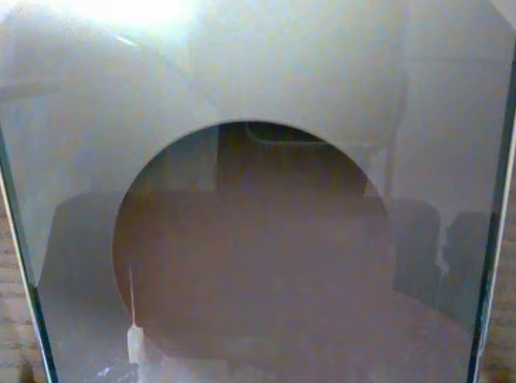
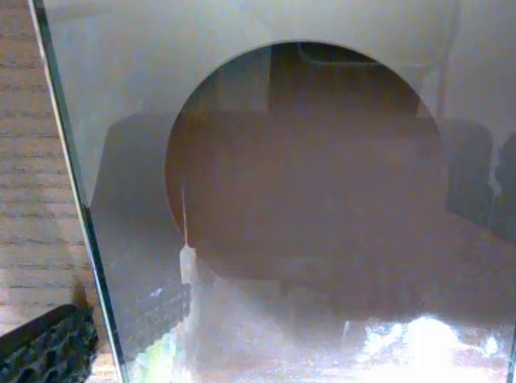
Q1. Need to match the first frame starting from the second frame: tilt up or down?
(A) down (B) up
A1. B

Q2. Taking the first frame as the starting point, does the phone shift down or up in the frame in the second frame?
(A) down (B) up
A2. B

